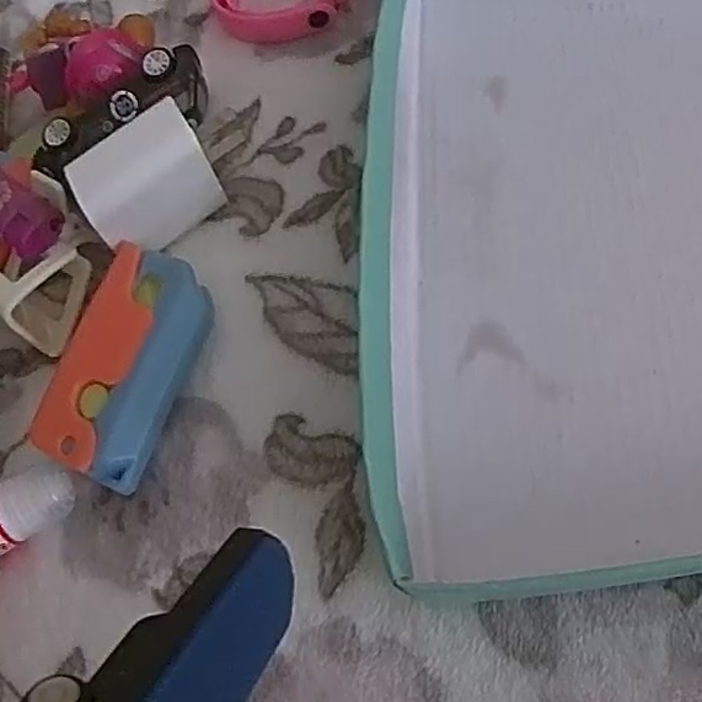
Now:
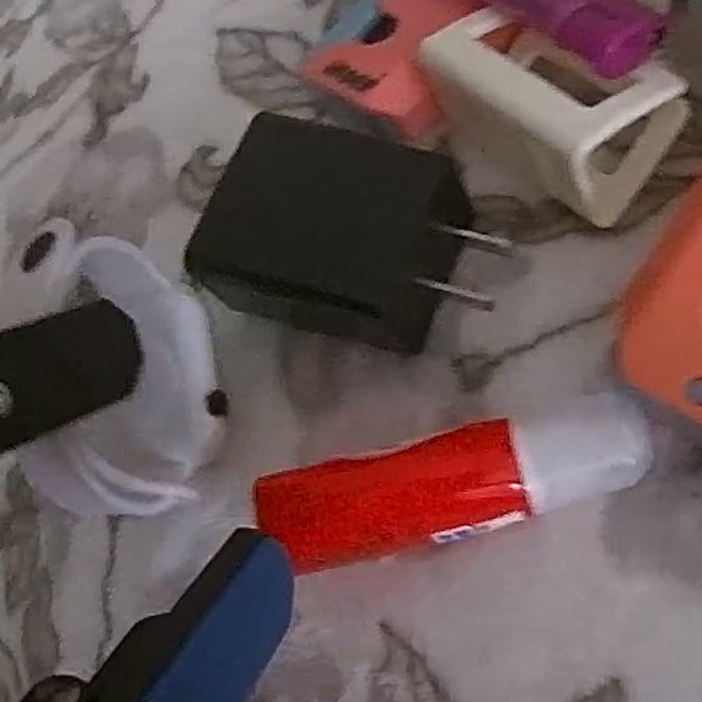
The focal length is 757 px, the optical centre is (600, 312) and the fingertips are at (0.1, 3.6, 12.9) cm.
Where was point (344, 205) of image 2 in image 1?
out of view
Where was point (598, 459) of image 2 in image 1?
[42, 502]
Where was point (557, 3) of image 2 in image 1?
[3, 216]
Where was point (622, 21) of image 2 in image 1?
[30, 221]
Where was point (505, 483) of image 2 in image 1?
out of view
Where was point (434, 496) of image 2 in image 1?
out of view
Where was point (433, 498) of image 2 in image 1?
out of view
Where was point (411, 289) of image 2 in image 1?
out of view
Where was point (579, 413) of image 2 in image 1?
[28, 475]
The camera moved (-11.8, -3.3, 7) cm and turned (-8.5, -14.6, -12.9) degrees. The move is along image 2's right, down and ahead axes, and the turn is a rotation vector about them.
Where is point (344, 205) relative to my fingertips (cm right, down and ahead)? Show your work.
Same point in image 1: out of view, so can't triangulate
Depth ≈ 14.6 cm
Right of the camera ≈ -5.2 cm
Down from the camera ≈ -2.2 cm
From the fingertips = (right, down, depth) − fingertips = (-5.2, -2.2, 14.6) − (0.1, 3.6, 12.9) = (-5.3, -5.8, 1.7) cm
Would the fingertips close on that exact spot? no
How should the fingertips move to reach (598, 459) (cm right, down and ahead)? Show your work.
Same point in image 1: (42, 502)
Lens distortion: too large to triangulate
Depth ≈ 13.4 cm
Right of the camera = (x − centre x) × depth / focal length = (598 − 600) × 13.4 / 757 = 0.0 cm
Down from the camera = (y − centre y) × depth / focal length = (459 − 312) × 13.4 / 757 = 2.6 cm
From the fingertips = (right, down, depth) − fingertips = (0.0, 2.6, 13.4) − (0.1, 3.6, 12.9) = (-0.1, -1.0, 0.5) cm
Would the fingertips close on that exact spot? maybe
